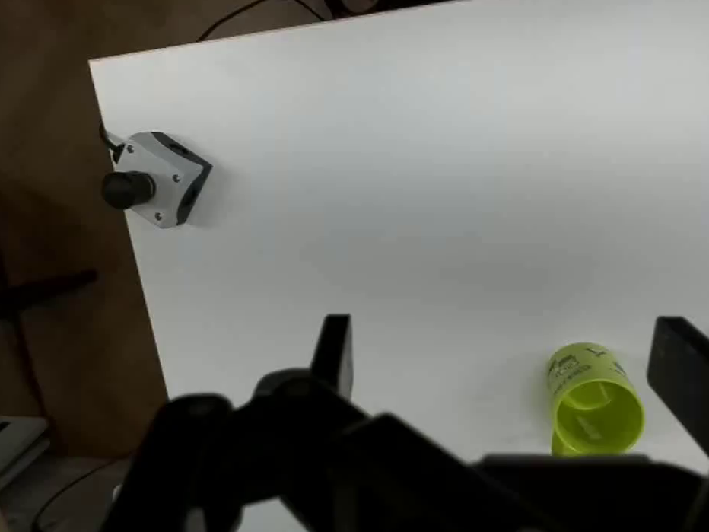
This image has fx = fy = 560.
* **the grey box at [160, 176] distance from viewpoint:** 611 millimeters.
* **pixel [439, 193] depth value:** 601 millimeters.
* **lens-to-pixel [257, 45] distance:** 605 millimeters.
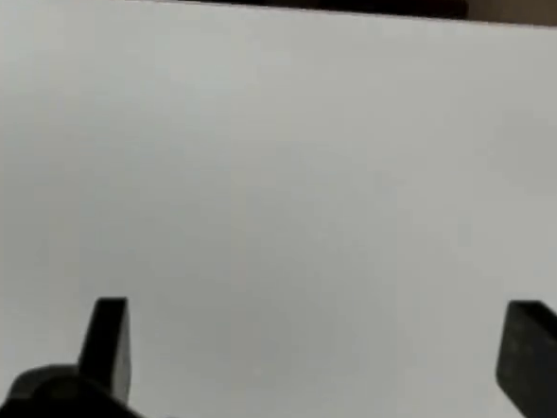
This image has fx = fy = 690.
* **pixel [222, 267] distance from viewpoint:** 547 millimeters.
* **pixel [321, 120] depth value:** 542 millimeters.
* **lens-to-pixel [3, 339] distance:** 539 millimeters.
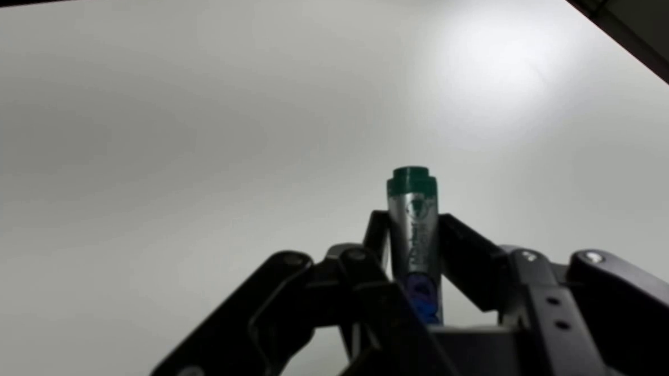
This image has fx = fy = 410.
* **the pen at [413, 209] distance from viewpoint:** 154 millimeters.
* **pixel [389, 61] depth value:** 435 millimeters.
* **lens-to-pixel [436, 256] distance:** 147 millimeters.
